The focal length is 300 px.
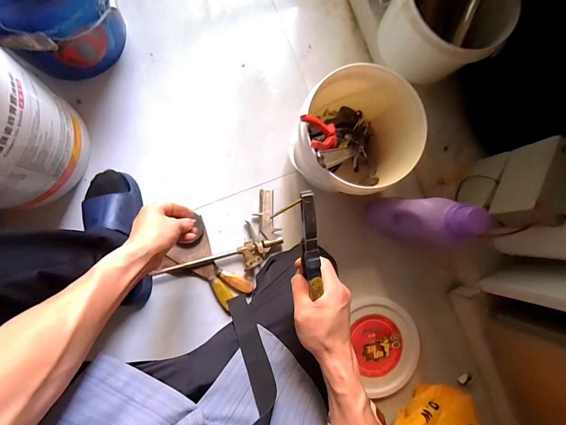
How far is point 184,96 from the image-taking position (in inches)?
28.54

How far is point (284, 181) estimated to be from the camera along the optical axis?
0.728 meters

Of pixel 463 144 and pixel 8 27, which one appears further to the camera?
pixel 463 144

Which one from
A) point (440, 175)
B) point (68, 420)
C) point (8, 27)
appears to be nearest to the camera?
point (68, 420)

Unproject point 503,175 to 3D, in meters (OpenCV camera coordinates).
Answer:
(0.432, -0.073, 0.595)

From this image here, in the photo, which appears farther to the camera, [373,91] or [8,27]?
[373,91]

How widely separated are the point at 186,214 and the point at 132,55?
17.25 inches

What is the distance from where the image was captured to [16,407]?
24.5cm

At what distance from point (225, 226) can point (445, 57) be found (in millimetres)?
572

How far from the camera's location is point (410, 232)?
24.49 inches

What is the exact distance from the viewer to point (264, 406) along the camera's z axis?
0.379 metres

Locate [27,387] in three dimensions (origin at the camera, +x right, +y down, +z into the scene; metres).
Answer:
(-0.214, 0.147, 0.255)

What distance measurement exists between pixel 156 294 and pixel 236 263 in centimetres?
19.0

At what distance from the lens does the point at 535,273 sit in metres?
0.839

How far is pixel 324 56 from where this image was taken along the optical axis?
752mm

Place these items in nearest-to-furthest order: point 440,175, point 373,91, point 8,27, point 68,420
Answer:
point 68,420
point 8,27
point 373,91
point 440,175

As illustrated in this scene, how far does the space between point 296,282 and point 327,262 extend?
0.049 meters

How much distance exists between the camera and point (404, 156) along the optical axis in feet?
1.916

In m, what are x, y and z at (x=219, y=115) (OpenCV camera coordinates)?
(-0.153, -0.233, 0.727)

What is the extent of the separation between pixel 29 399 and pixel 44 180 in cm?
44.2

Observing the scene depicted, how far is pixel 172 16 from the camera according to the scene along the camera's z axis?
728 millimetres

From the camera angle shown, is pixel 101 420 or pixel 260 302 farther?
pixel 260 302

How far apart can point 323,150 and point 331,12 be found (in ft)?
1.499
